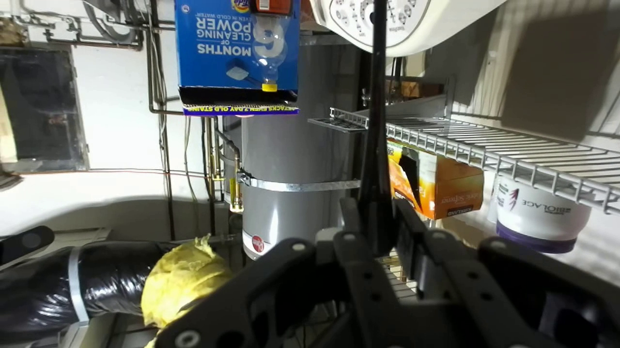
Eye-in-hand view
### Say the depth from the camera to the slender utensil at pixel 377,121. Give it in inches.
approx. 6.3 in

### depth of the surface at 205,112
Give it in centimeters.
approx. 87.6 cm

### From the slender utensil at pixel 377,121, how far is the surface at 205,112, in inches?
approx. 31.0 in

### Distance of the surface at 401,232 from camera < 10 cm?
no

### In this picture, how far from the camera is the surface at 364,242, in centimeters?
approx. 12.4 cm

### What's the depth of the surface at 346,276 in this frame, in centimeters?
approx. 9.7 cm

